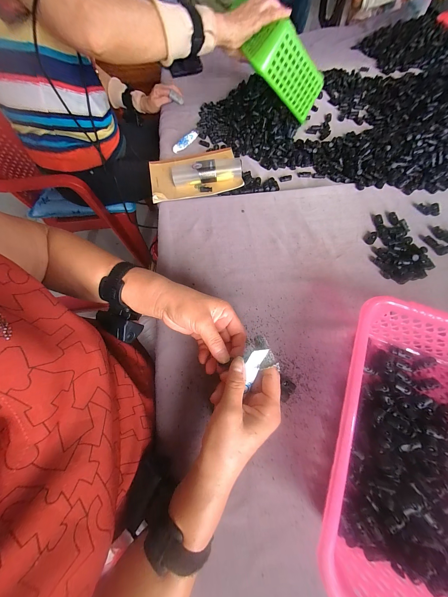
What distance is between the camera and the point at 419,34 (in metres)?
0.720

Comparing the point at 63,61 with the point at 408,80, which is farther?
the point at 408,80

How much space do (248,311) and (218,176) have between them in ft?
1.096

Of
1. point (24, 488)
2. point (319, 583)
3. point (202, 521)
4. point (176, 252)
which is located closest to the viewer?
point (24, 488)

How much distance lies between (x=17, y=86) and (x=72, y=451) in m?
0.760

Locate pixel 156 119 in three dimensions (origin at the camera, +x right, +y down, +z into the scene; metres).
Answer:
(-0.236, -0.625, 0.744)

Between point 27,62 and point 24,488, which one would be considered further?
point 27,62

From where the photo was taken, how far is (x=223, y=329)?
301 mm

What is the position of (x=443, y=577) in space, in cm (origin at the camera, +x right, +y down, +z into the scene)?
(22.3, 28.4, 21.7)

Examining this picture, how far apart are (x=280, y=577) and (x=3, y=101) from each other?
3.327 ft

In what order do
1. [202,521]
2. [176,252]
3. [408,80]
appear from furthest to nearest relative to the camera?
[408,80]
[176,252]
[202,521]

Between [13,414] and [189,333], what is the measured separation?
193mm

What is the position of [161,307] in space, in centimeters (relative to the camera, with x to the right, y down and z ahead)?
(-7.9, 1.2, 27.3)

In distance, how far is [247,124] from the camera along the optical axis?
0.569 m

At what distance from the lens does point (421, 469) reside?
249 millimetres

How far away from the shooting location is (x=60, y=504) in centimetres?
15.1

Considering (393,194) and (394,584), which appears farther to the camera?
(393,194)

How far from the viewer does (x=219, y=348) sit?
0.261m

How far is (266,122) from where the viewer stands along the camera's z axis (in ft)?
1.765

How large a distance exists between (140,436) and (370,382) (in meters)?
0.318

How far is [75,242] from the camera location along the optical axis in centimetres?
28.8

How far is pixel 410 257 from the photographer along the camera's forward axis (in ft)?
1.253

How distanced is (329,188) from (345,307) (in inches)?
11.33
